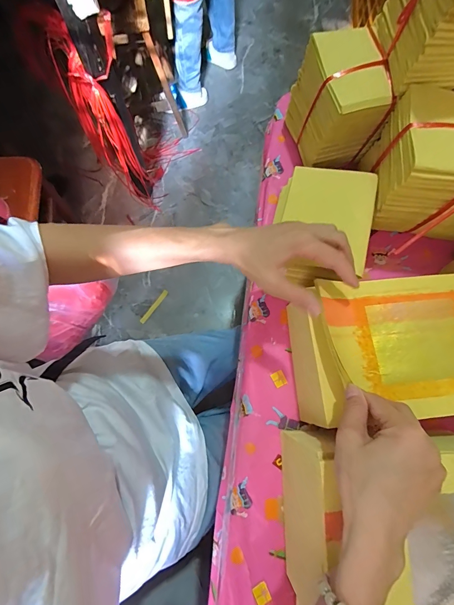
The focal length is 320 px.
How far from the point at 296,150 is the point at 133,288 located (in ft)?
2.955

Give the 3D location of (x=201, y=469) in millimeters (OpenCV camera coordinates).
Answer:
(-44, 284, 541)

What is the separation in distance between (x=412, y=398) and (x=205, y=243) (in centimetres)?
28.4

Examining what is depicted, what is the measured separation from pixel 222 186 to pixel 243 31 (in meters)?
0.803

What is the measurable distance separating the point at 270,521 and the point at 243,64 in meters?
1.810

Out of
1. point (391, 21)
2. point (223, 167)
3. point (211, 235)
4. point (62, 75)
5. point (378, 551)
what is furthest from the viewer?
point (223, 167)

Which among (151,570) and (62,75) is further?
(62,75)

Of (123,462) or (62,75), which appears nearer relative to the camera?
(123,462)

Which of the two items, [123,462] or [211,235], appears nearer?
[211,235]

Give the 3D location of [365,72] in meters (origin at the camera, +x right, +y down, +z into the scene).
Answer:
(0.178, -0.298, 0.411)

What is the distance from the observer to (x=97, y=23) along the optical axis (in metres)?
0.722

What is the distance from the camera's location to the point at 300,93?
18.91 inches

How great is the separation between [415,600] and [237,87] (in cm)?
180.4

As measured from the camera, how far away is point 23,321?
32.0 cm

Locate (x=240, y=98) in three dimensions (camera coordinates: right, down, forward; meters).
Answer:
(0.061, -0.944, 1.477)

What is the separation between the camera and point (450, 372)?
359 millimetres

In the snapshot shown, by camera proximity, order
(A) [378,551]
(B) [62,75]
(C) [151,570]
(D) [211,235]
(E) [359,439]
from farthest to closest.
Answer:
(B) [62,75] > (C) [151,570] > (D) [211,235] > (E) [359,439] > (A) [378,551]

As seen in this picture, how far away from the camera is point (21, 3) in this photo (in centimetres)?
111.0

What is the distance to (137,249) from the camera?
0.340 m

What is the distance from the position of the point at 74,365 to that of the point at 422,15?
0.635 metres

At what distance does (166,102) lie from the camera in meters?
1.301

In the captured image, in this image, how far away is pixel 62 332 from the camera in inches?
32.02

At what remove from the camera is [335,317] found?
362 mm
